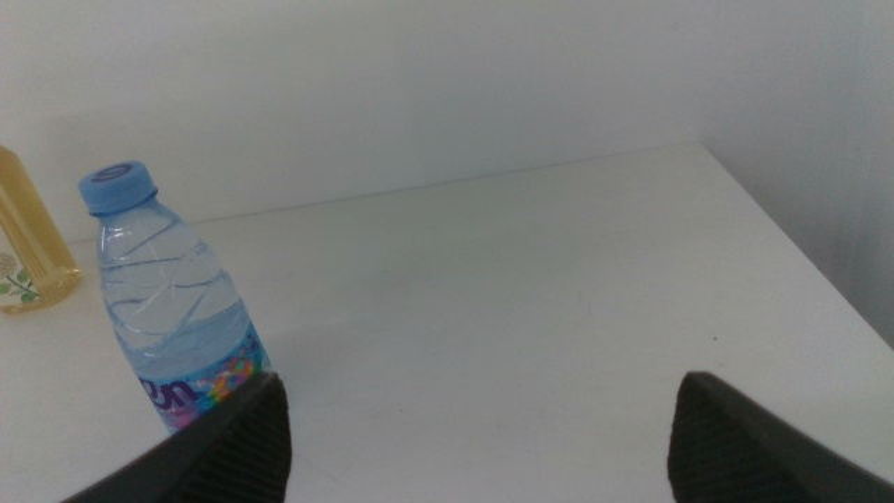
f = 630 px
1. teleop check: sideways distance from claw to the bottle at column 182, row 322?
141 millimetres to the left
2. What's the along-axis gap between the gripper tips and the bottle at column 182, row 322?
around 190 millimetres
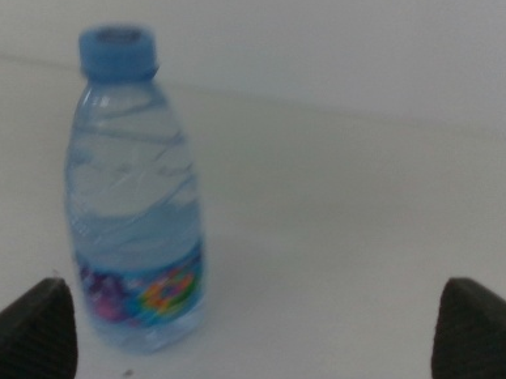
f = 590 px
3. teleop check: sideways distance from claw to the bottle at column 134, row 212?
46 millimetres to the left
4. What's the along-axis gap between the gripper tips and the bottle at column 134, row 212?
around 138 millimetres
